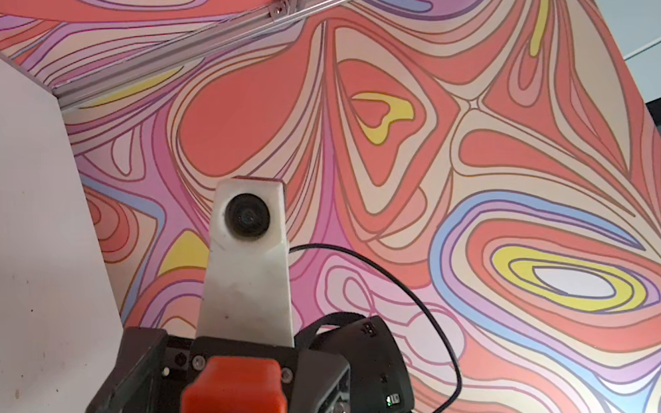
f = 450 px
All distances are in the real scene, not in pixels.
Question: Please give distance of the spot at pixel <354, 8> from the spot at pixel <91, 158>. Answer in a sentence.
Answer: It comes to 54 cm.

Question: From where this photo was taken, how far away is the spot at pixel <467, 335>? Tell me briefly.
Answer: Approximately 81 cm.

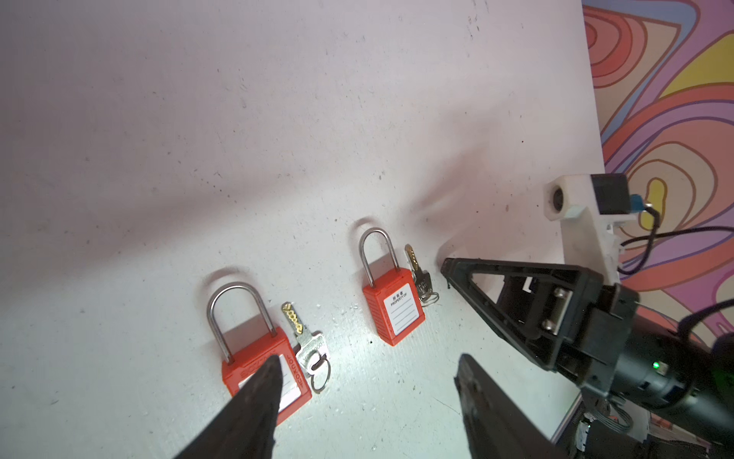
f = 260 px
Question: Please give distance of the spot at pixel <460, 321> from the spot at pixel <260, 226>. Answer in a sentence.
Answer: It comes to 22 cm.

Question: From where this photo was taken, how far away is the spot at pixel <638, 233>? Tell me briefly.
Answer: Approximately 51 cm.

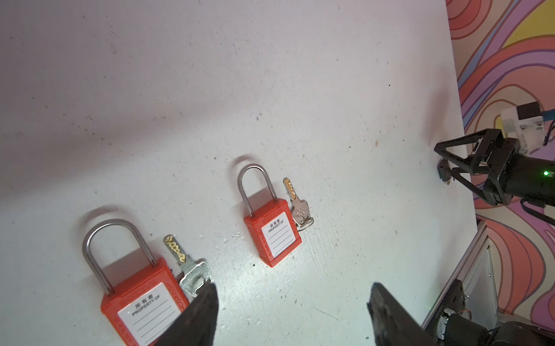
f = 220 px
Question: Please give distance of the spot at pixel <532, 289> from the spot at pixel <537, 306>. Answer in a sentence.
Answer: It comes to 5 cm.

Question: From where this photo was taken, how far away is the spot at pixel <535, 301>? Tell me briefly.
Answer: Approximately 53 cm.

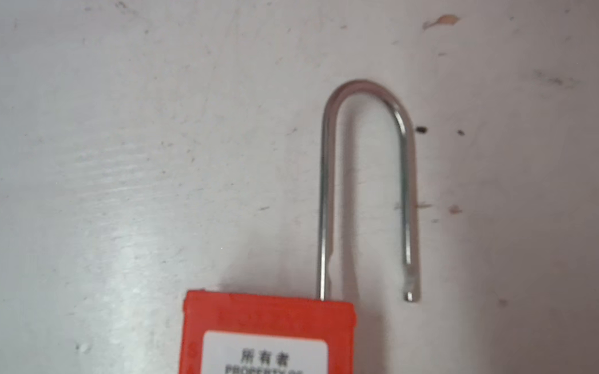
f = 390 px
Question: Please give distance of the spot at pixel <123, 187> from the spot at pixel <262, 257>. Answer in a sentence.
Answer: It comes to 5 cm.

Question: From where this photo was taken, how far away is the spot at pixel <262, 257>? Tell me briefly.
Answer: Approximately 11 cm.

